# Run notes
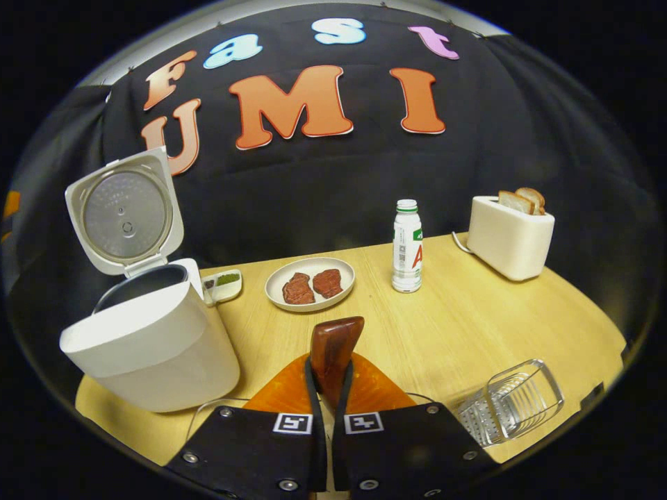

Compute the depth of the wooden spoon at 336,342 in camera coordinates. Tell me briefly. 10.1 centimetres from the camera.
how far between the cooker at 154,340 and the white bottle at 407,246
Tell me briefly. Roughly 41.0 centimetres in a straight line.
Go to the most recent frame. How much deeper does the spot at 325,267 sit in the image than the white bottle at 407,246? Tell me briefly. 17.9 centimetres more distance.
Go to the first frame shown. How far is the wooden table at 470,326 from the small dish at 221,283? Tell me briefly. Roughly 60.8 centimetres.
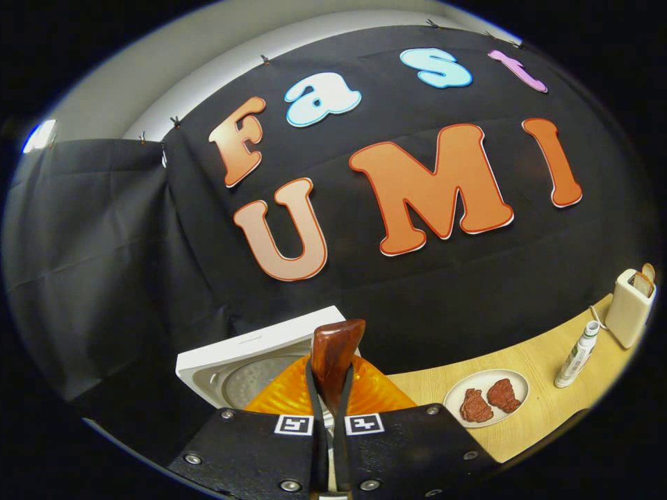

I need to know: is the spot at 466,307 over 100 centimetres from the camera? No.
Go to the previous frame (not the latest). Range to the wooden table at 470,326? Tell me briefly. The depth is 30.0 centimetres.
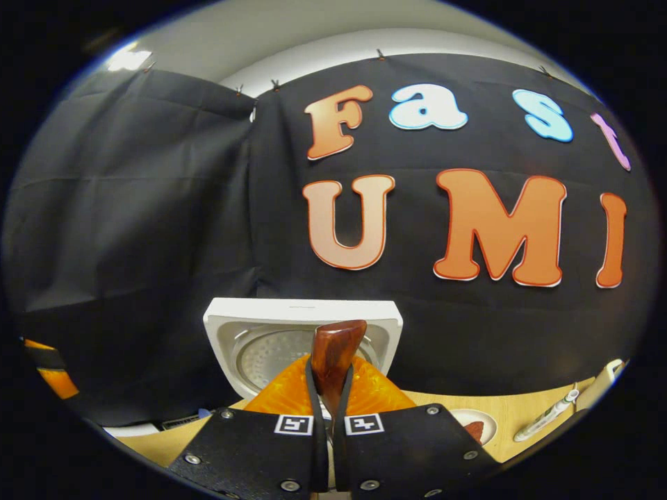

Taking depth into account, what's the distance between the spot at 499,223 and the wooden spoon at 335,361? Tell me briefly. About 55.1 centimetres.
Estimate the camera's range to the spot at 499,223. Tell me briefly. Close to 43.8 centimetres.
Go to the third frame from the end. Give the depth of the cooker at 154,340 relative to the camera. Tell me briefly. It's 13.7 centimetres away.
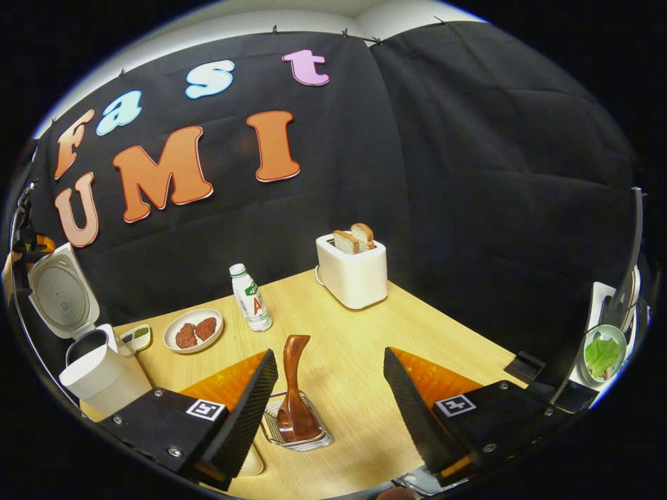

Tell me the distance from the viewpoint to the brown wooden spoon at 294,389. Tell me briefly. That's 22.7 centimetres.
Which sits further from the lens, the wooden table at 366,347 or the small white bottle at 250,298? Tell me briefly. The small white bottle is farther.
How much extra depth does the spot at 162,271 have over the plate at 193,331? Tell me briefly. The gap is 13.8 centimetres.
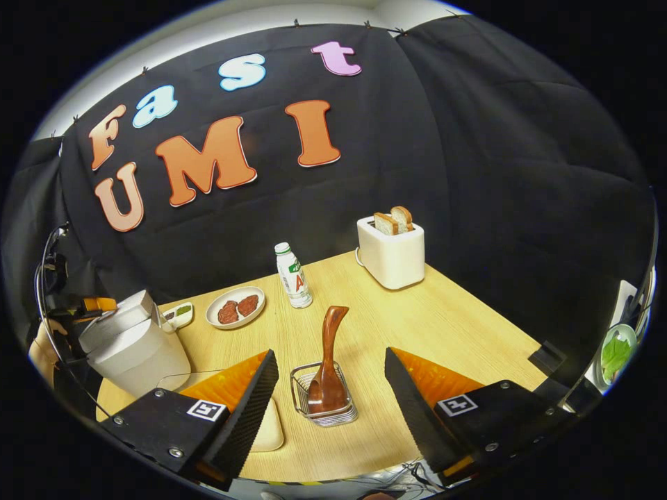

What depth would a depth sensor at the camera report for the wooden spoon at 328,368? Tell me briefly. It's 26.7 centimetres away.
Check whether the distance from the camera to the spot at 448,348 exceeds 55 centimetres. No.
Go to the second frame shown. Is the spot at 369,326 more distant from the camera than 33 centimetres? Yes.
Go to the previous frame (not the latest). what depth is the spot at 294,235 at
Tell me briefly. The camera is 83.4 centimetres from the spot at 294,235.
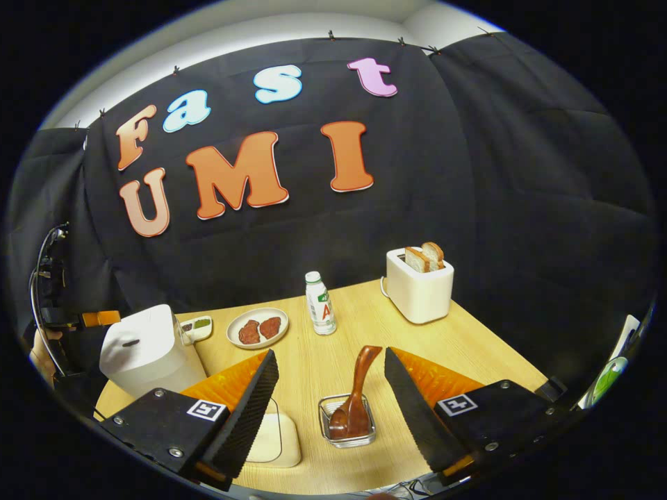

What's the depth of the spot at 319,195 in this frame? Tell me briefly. The camera is 78.4 centimetres from the spot at 319,195.
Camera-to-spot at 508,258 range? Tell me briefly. Estimated at 68.0 centimetres.
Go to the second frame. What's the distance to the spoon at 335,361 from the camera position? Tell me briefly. The camera is 10.0 centimetres from the spoon at 335,361.
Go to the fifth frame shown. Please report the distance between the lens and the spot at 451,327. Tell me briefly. That's 38.7 centimetres.
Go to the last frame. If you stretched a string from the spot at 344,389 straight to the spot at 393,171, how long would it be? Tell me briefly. Around 80.7 centimetres.
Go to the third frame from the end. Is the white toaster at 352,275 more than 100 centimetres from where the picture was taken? No.
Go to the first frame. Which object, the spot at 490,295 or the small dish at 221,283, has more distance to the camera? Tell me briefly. The small dish at 221,283 is more distant.
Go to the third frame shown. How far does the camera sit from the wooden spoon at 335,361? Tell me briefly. I'd say 10.1 centimetres.
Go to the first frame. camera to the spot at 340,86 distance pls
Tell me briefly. Roughly 51.3 centimetres from the viewpoint.
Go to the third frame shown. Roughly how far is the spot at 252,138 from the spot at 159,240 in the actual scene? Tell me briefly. ~66.4 centimetres
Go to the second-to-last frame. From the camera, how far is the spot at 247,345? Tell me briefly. Maybe 46.7 centimetres.
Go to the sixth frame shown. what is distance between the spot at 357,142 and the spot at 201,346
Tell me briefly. Close to 97.0 centimetres.
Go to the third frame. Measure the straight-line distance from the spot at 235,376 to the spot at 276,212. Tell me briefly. Straight line: 71.3 centimetres.
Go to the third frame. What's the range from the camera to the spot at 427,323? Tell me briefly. Roughly 54.5 centimetres from the viewpoint.
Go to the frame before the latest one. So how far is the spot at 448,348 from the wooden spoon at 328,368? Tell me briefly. Around 23.4 centimetres, point to point.
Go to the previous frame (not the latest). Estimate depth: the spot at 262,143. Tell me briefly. Roughly 69.0 centimetres from the viewpoint.
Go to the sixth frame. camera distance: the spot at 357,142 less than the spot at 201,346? No.
